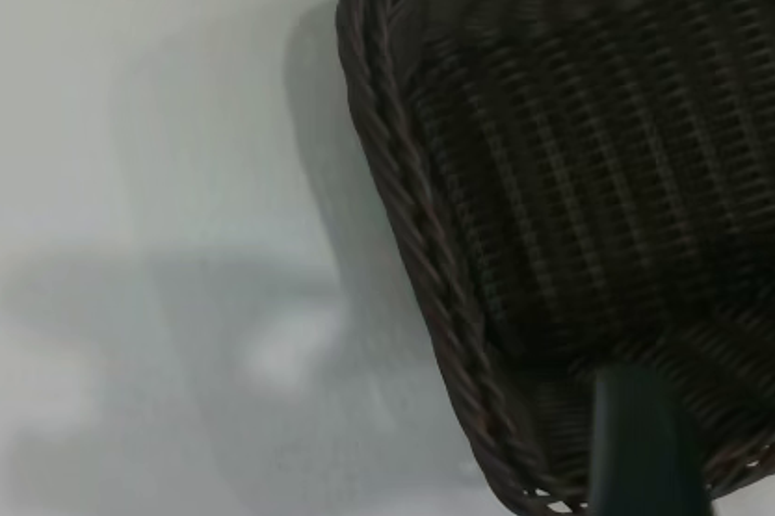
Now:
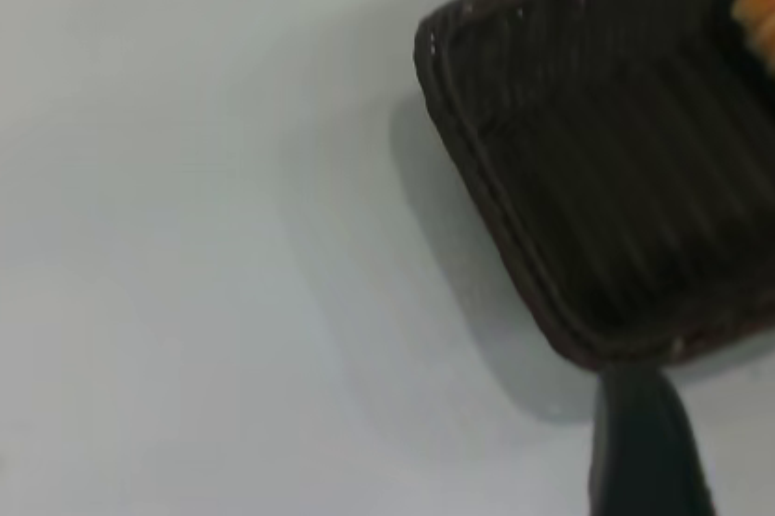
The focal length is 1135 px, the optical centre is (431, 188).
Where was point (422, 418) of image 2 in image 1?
[294, 470]
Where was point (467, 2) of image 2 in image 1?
out of view
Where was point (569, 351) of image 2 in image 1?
[510, 489]
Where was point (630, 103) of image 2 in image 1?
[618, 55]
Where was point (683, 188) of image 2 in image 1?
[668, 184]
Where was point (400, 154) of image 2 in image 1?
[298, 93]
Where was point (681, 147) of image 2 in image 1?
[674, 126]
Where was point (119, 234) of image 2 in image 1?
out of view
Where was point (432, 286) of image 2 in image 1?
[324, 288]
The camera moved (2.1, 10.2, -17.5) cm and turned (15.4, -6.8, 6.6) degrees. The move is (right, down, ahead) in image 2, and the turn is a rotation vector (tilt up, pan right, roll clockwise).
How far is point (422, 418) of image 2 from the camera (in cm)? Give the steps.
In image 1: (294, 470)
Lens distortion: small
Corrected for the turn = (294, 470) rotated by (-15.4, 6.8, -6.6) degrees = (478, 831)
Disparity in y = 831 - 418 = 413 px
Pixels from centre = 831 - 188 = 643 px
Depth = (focal length * move down - pixels from centre * move ahead) / disparity = (1135 * 10.2 - 643 * (-17.5)) / 413 = (11577 - (-11252.5)) / 413 = 22829.5 / 413 = 55.3 cm
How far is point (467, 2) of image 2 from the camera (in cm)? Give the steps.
In image 1: out of view, so can't triangulate
Depth by eye ≈ 53.4 cm
